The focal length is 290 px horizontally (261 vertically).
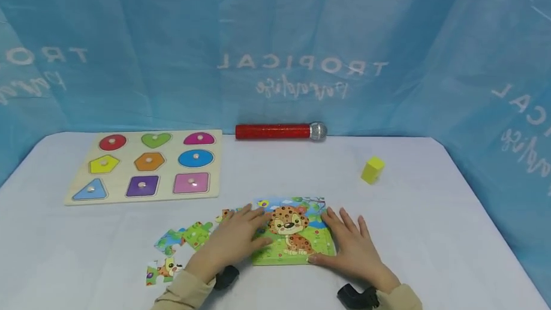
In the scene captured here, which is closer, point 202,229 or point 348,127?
point 202,229

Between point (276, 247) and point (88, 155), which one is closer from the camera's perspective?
point (276, 247)

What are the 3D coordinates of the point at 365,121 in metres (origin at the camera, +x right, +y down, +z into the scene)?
(0.240, -0.100, 0.760)

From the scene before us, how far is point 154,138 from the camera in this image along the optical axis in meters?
0.707

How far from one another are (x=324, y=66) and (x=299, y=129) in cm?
19.0

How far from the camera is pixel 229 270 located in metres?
0.481

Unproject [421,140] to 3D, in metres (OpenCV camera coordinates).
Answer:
(0.405, -0.044, 0.792)

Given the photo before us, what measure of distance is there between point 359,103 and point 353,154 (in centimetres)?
14.2

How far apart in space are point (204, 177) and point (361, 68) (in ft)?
1.425

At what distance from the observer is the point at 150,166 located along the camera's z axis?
65.0 cm

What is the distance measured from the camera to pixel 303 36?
575 mm

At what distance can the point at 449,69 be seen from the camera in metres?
0.624

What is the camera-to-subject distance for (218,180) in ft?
2.104

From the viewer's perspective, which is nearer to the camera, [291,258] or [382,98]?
[291,258]

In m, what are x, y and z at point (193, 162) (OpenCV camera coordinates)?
(-0.185, 0.017, 0.663)

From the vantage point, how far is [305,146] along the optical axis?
2.408ft

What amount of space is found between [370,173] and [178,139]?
0.460 meters

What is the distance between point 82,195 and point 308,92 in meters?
0.534

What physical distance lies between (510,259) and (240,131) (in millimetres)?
619

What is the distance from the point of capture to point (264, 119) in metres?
0.743

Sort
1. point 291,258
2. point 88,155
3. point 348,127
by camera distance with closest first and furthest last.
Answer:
point 291,258 < point 88,155 < point 348,127

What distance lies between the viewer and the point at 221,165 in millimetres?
670

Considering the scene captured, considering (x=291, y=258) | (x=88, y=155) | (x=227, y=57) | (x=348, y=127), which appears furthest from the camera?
(x=348, y=127)
